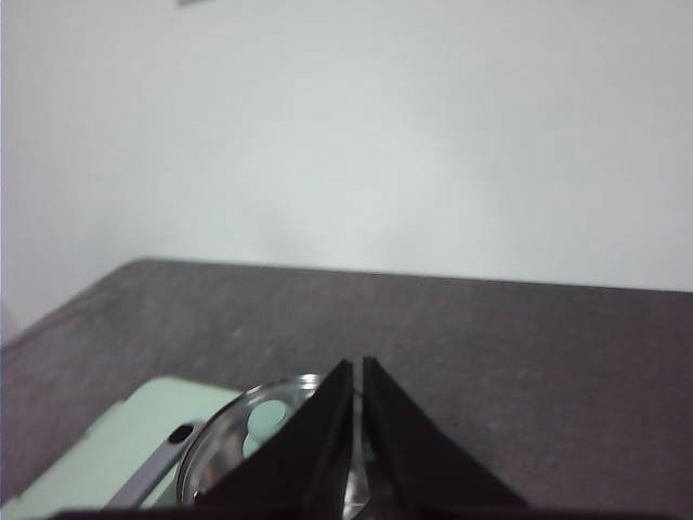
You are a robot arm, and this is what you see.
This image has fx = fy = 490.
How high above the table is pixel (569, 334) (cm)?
It's 0.0 cm up.
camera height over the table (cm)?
The camera is at 42.7 cm.
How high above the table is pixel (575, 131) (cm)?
Its height is 23.1 cm.
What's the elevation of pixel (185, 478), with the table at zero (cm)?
Its height is 14.1 cm.
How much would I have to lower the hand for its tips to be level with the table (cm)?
I'd estimate 34.3 cm.
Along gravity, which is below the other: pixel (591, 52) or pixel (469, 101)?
It's pixel (469, 101).
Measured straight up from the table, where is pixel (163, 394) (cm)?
Its height is 8.7 cm.
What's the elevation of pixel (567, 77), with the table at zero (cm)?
Its height is 29.7 cm.
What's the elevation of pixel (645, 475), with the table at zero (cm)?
It's 0.0 cm up.
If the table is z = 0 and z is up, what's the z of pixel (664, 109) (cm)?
Its height is 25.1 cm.
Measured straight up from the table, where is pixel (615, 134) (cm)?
Its height is 22.5 cm.
